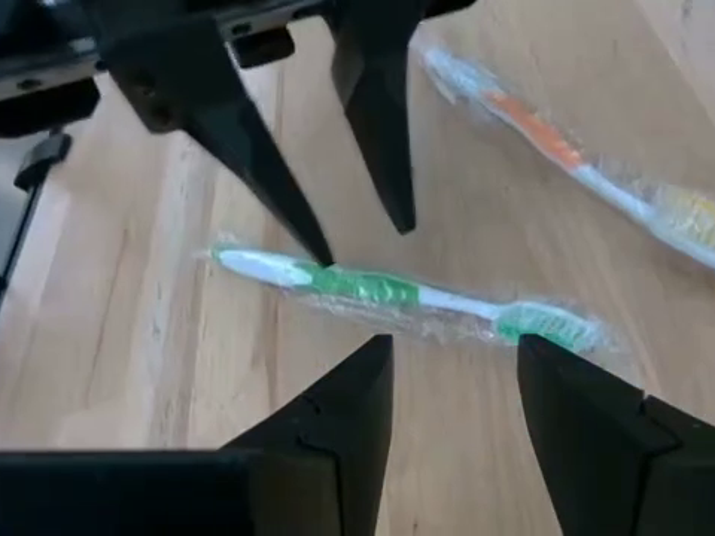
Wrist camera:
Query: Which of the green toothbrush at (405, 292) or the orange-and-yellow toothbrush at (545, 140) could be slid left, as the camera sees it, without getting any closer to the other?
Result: the green toothbrush
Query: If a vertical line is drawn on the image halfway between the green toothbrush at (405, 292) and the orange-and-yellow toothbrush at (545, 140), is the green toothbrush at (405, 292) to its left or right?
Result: left
